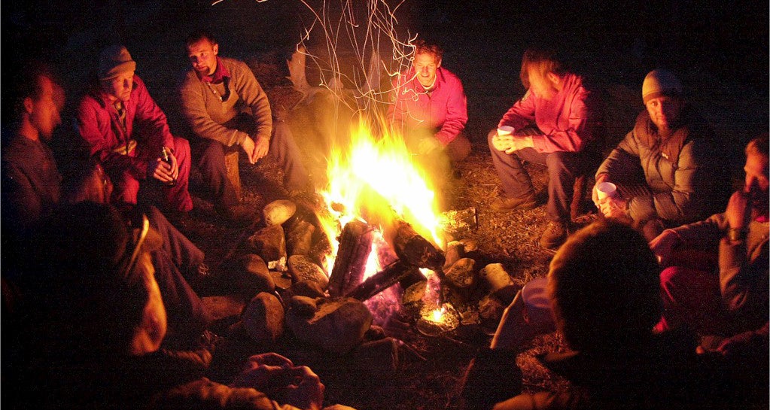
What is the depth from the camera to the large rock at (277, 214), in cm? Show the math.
Edge pixels: (262, 210), (296, 210)
Actual span across the line of sight ≈ 35.2 cm
Span in the image = 296 - 262 = 34 px
Focal length ≈ 520 px
Depth = focal length · actual span / span in the image = 520 · 35.2 / 34 = 538.4 cm
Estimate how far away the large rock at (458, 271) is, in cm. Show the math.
Edge pixels: (444, 273), (476, 273)
Actual span across the line of sight ≈ 27.7 cm
Span in the image = 476 - 444 = 32 px
Depth = focal length · actual span / span in the image = 520 · 27.7 / 32 = 450.1 cm
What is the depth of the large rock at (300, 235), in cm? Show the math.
Edge pixels: (300, 220), (300, 254)
Actual span across the line of sight ≈ 34.7 cm
Span in the image = 254 - 220 = 34 px
Depth = focal length · actual span / span in the image = 520 · 34.7 / 34 = 530.7 cm
